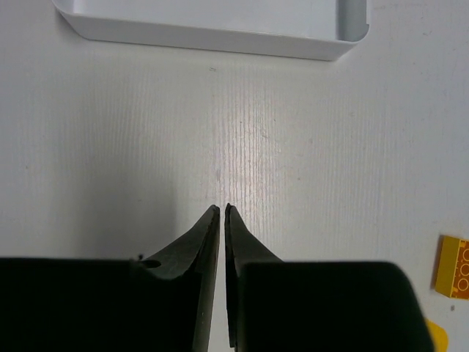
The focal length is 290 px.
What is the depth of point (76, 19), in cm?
22.7
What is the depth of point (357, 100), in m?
0.303
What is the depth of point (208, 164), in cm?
28.0
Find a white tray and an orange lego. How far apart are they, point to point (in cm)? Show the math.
White tray: pixel (319, 29), depth ≈ 29.4 cm
Orange lego: pixel (451, 284), depth ≈ 30.0 cm
Difference across the image ≈ 30.1 cm
Depth difference = 30.0 - 29.4 = 0.6 cm
Straight-line distance = sqrt(difference across the image^2 + depth difference^2) = sqrt(30.1^2 + 0.6^2) = 30.1 cm
